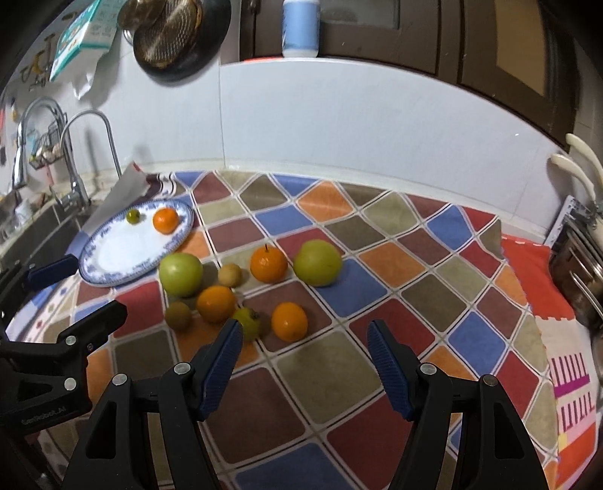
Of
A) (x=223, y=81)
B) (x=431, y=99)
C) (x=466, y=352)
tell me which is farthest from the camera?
(x=223, y=81)

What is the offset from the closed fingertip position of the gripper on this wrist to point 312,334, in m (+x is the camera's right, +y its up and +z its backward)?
(0.006, -0.033, -0.080)

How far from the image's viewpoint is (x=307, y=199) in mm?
377

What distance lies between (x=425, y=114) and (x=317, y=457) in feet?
1.435

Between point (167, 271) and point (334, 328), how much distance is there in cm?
17.7

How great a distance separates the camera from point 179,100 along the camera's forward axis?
323mm

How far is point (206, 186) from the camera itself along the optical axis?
40.3cm

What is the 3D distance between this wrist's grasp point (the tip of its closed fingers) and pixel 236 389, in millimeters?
97

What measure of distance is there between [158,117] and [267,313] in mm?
460

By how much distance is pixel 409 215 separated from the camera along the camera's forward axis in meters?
0.347

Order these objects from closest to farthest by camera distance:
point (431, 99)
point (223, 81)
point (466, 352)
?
point (466, 352), point (431, 99), point (223, 81)

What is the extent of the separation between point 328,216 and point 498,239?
0.320m

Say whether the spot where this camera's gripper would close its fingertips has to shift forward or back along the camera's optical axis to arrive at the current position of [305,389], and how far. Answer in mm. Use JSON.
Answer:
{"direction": "forward", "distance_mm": 39}

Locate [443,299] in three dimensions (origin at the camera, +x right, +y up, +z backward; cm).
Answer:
(16.7, -4.8, -24.2)

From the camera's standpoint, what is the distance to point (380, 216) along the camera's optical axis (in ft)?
1.171

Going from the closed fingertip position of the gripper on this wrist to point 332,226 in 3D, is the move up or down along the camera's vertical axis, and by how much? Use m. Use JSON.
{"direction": "up", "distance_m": 0.086}

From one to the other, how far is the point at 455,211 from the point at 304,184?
0.857ft

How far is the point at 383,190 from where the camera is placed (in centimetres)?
34.8

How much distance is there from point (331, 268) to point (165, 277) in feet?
0.565

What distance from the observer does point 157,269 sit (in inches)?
10.16

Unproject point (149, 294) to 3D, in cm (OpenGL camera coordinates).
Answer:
(-18.2, -4.2, -22.8)

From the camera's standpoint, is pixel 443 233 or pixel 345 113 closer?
pixel 345 113

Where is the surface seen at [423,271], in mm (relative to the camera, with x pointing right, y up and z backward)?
(155, -16, -277)

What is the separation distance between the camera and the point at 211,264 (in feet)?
0.895

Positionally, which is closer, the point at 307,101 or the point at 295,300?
the point at 295,300

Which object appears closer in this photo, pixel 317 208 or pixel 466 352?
pixel 466 352

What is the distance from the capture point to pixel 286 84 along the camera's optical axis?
29.1 centimetres
